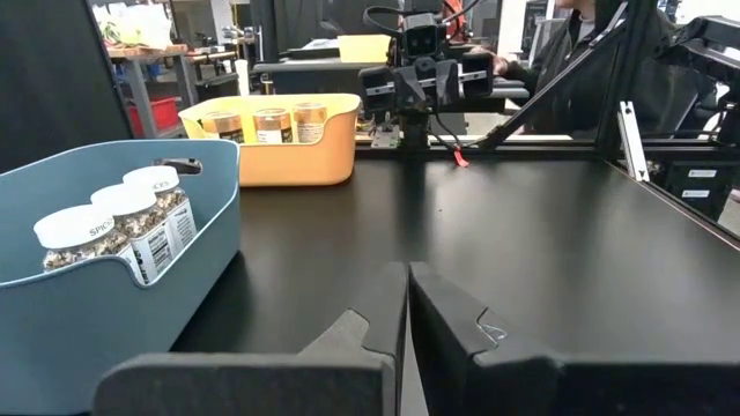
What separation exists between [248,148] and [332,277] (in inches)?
11.33

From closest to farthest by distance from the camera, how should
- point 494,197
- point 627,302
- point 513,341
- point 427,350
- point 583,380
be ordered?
point 583,380 < point 513,341 < point 427,350 < point 627,302 < point 494,197

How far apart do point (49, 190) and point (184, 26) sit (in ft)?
15.746

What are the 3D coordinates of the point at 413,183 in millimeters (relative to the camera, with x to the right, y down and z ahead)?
(66, -47, 617)

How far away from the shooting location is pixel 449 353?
0.068 meters

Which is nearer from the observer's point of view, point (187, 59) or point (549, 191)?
point (549, 191)

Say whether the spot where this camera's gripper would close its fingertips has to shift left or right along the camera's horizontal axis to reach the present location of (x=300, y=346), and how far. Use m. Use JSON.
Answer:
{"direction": "left", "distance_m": 0.070}

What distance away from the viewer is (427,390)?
0.083 m

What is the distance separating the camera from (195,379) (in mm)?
35

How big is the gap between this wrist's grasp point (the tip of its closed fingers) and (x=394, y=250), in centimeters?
32.8

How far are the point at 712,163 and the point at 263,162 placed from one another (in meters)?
0.805

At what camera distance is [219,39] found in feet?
15.548

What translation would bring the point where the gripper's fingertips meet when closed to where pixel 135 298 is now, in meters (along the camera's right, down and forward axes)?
(-0.166, 0.038, 0.134)

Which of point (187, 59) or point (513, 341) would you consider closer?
point (513, 341)

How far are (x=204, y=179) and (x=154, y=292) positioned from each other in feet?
0.689

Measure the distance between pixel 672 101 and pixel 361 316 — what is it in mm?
948

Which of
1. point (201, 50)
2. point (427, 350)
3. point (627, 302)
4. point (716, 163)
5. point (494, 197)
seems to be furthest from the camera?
point (201, 50)

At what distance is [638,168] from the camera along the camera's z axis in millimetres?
612

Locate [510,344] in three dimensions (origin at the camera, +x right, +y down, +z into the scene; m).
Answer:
(0.022, 0.022, 0.061)

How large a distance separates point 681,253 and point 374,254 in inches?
13.51

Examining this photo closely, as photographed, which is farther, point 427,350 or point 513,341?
point 427,350

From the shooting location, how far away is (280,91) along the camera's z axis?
3.785 ft

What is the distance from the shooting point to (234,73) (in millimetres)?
4659

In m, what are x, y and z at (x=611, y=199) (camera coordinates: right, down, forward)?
(0.348, -0.018, 0.543)

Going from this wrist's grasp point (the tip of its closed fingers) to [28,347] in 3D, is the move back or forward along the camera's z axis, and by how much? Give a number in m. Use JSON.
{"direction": "forward", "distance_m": 0.099}

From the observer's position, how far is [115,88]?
168.0cm

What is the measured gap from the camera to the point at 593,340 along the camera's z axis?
30.7 centimetres
